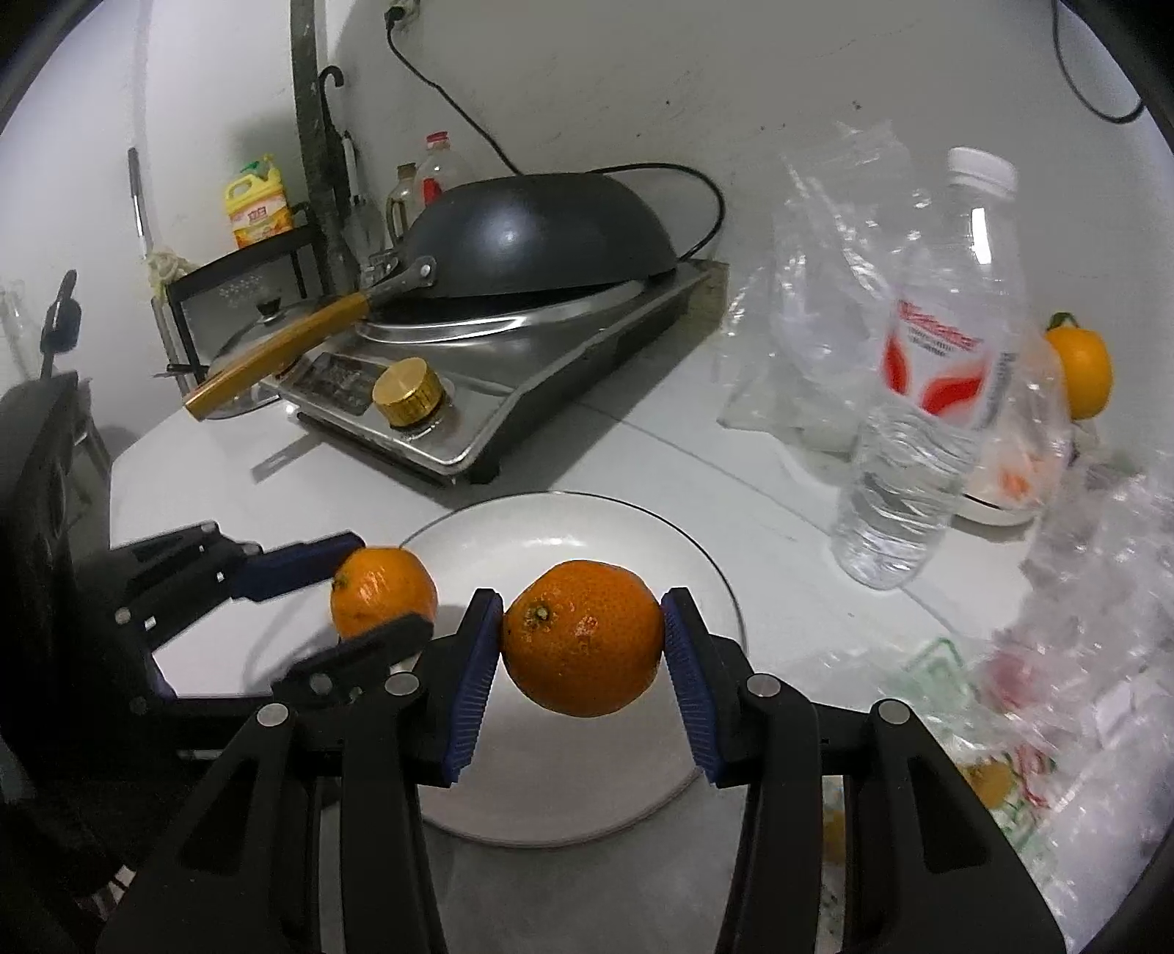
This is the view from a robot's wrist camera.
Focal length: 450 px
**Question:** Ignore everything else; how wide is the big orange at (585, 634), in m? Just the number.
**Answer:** 0.040

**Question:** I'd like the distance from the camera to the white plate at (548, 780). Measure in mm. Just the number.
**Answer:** 146

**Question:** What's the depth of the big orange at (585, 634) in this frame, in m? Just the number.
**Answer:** 0.100

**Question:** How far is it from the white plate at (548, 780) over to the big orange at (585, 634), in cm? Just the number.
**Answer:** 9.4

